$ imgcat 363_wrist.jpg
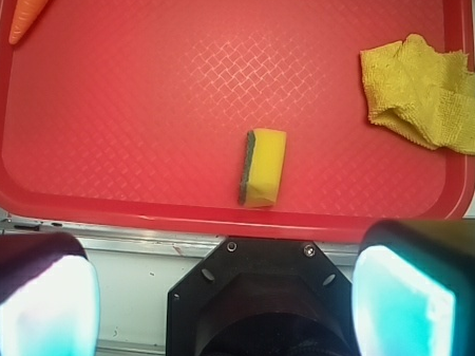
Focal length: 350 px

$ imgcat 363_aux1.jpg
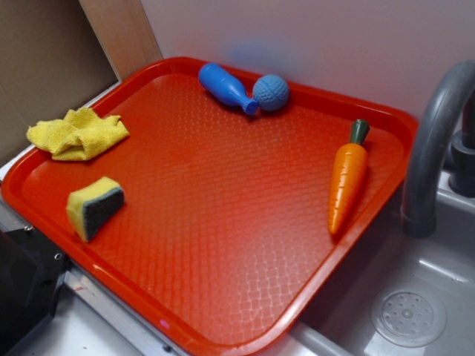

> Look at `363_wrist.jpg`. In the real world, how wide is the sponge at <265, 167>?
3 centimetres
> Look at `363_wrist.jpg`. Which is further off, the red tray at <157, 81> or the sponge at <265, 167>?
The red tray
